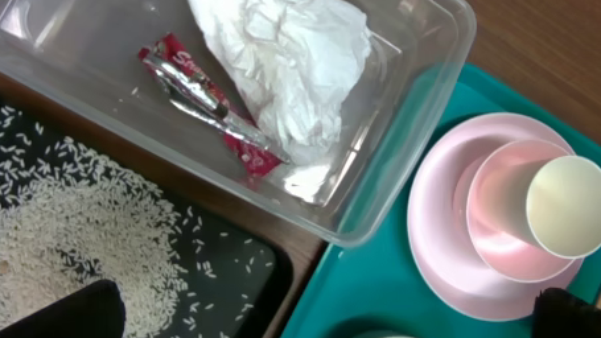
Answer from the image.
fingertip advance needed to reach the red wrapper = 0.23 m
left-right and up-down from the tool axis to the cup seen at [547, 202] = 0.17 m to the right, 0.11 m down
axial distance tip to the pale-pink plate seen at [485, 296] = 0.23 m
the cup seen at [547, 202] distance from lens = 0.33 m
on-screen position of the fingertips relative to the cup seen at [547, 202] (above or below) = below
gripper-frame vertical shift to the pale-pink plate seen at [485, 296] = 0.22 m down
